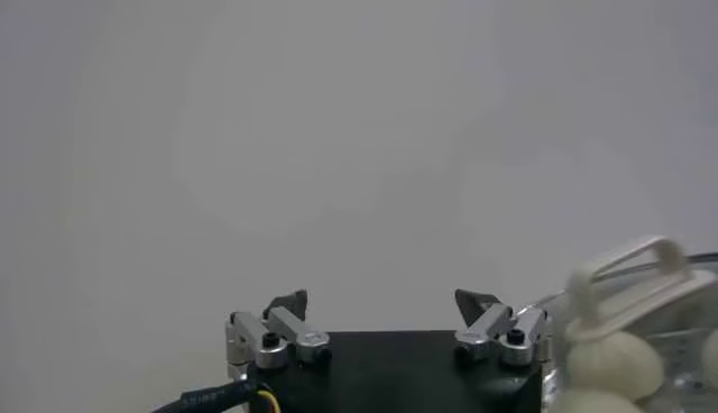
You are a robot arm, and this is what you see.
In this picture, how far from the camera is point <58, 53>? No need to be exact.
Its depth is about 49 cm.
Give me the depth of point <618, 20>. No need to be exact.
54 cm, roughly.
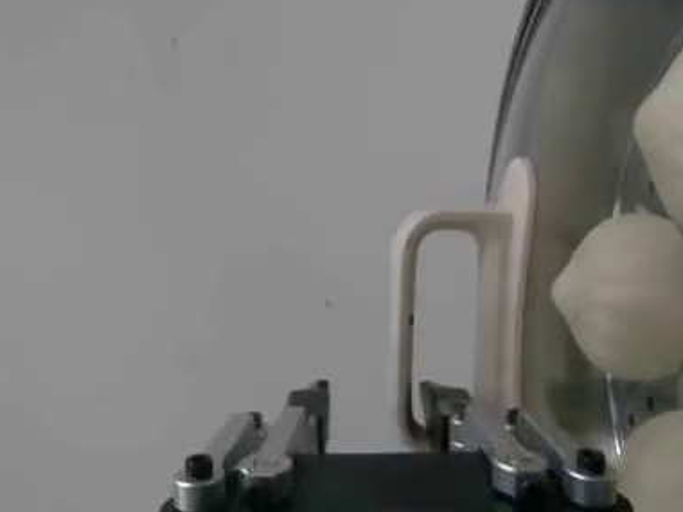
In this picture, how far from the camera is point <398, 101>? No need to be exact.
Its depth is about 51 cm.
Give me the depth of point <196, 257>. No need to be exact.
53 cm, roughly.
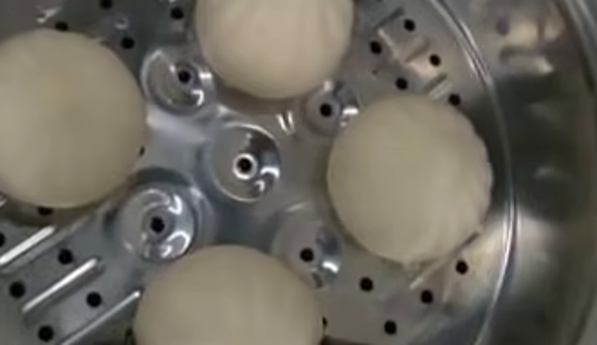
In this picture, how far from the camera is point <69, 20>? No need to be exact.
Its depth is about 27 cm.
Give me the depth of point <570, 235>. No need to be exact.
26 cm, roughly.
